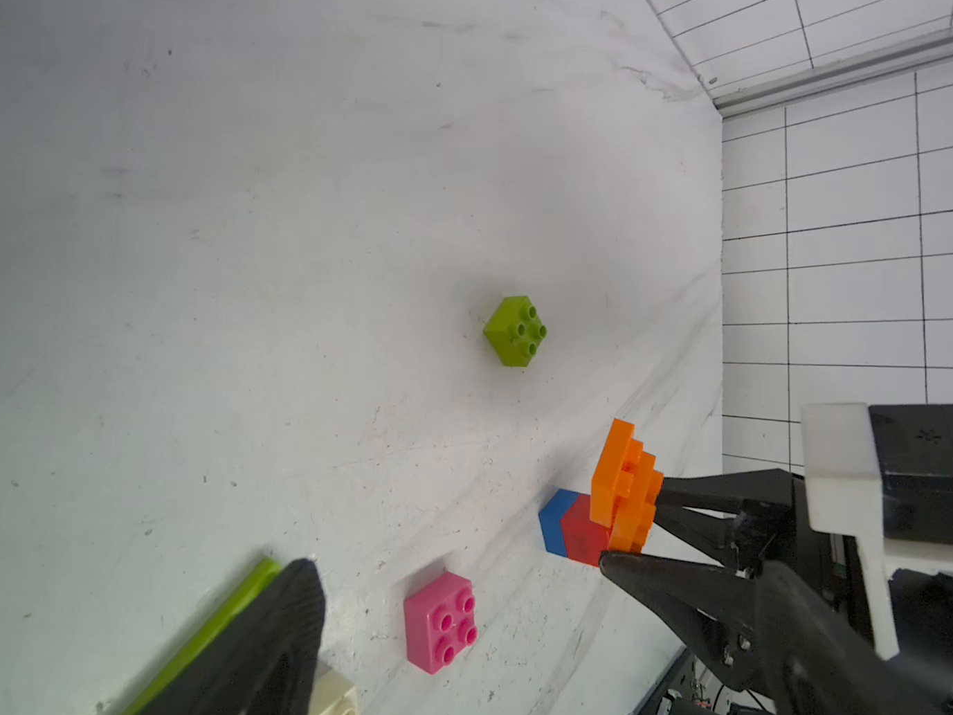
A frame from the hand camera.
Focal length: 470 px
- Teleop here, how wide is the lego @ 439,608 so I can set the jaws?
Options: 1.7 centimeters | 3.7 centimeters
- 3.7 centimeters
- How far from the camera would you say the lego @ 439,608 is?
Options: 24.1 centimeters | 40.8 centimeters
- 24.1 centimeters
